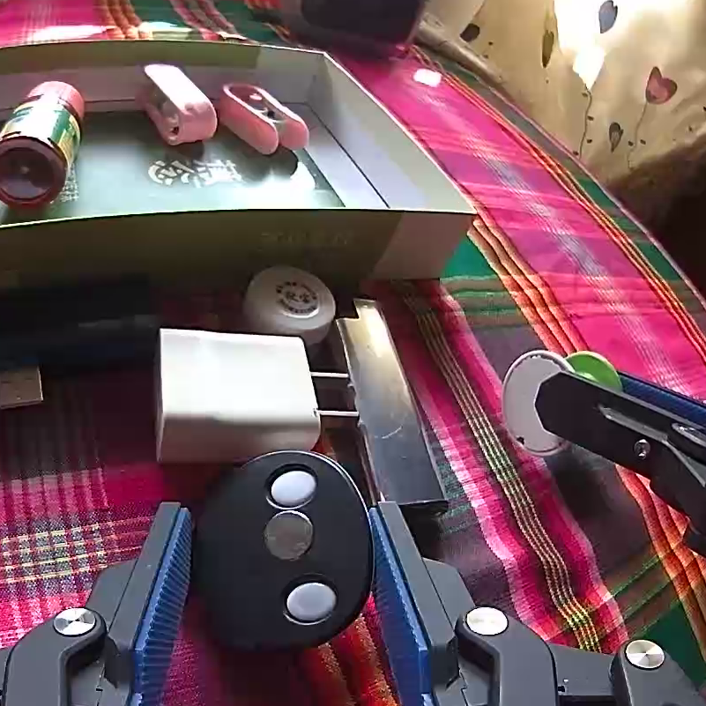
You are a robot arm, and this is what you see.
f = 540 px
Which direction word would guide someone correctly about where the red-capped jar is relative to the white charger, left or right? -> left
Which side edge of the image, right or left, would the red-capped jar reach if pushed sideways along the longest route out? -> right
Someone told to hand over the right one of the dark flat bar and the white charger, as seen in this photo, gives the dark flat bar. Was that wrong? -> no
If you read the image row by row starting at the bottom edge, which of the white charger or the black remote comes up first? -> the black remote
